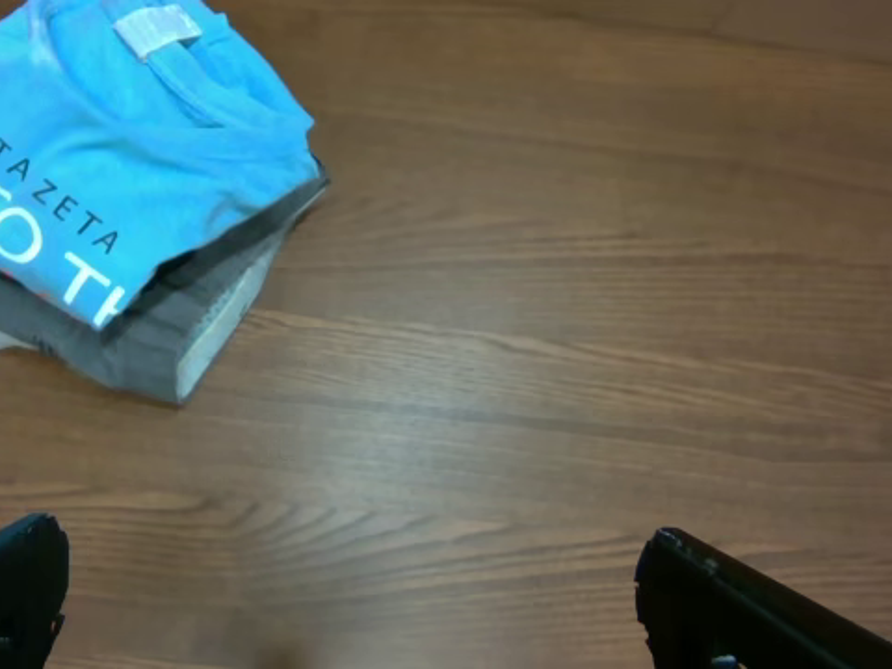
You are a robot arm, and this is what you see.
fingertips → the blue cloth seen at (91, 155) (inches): 13.3
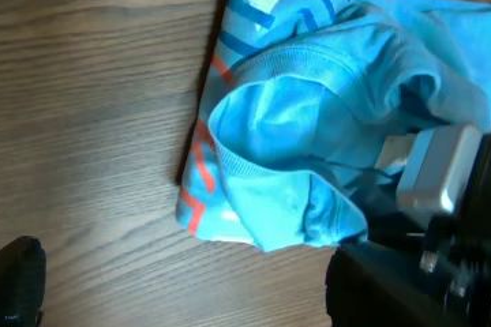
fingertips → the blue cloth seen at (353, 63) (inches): 7.8
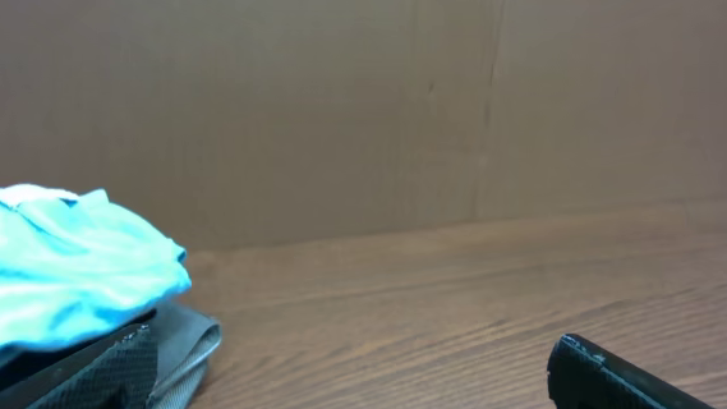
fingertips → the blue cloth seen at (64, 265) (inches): 10.3
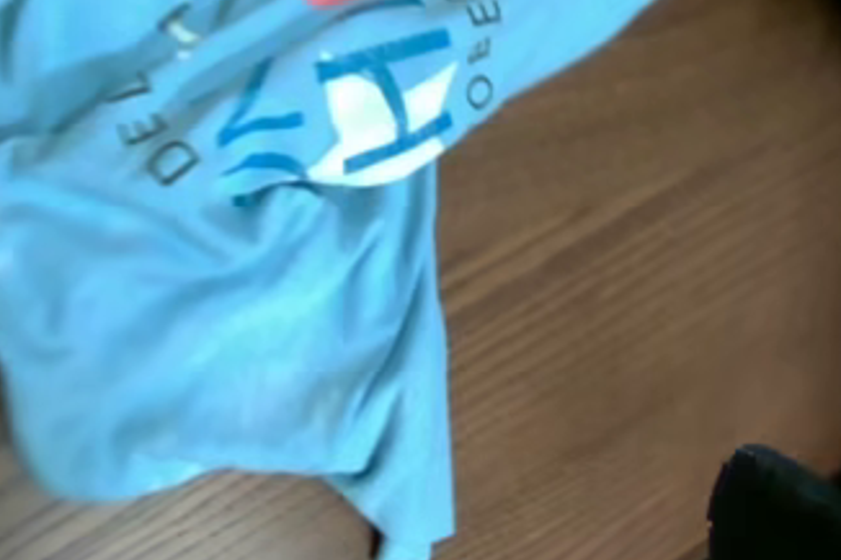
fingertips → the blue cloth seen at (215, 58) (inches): 8.7
